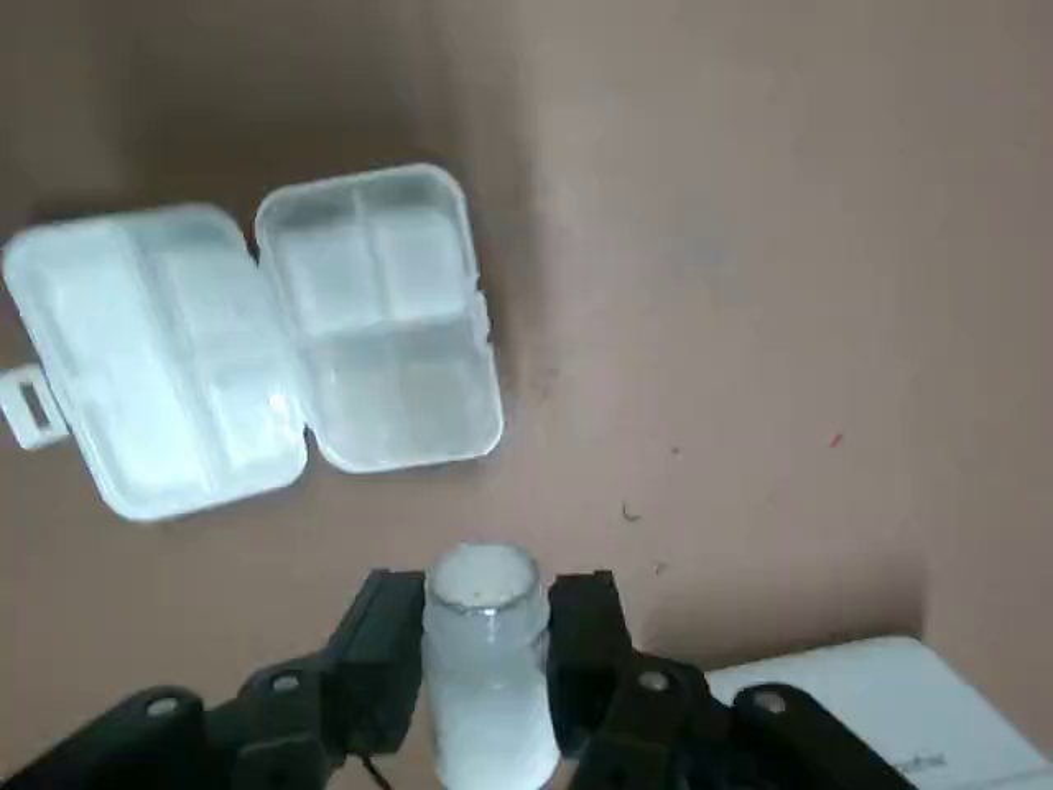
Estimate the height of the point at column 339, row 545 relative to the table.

Its height is 0.0 inches.

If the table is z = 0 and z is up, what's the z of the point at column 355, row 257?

It's 0.6 inches up.

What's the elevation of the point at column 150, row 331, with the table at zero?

Its height is 0.7 inches.

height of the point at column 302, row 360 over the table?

It's 0.6 inches up.

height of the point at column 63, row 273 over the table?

It's 0.9 inches up.

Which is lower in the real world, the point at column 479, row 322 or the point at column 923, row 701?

The point at column 479, row 322 is lower.

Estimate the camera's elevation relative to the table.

It's 10.0 inches up.

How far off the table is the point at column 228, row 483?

It's 0.7 inches up.

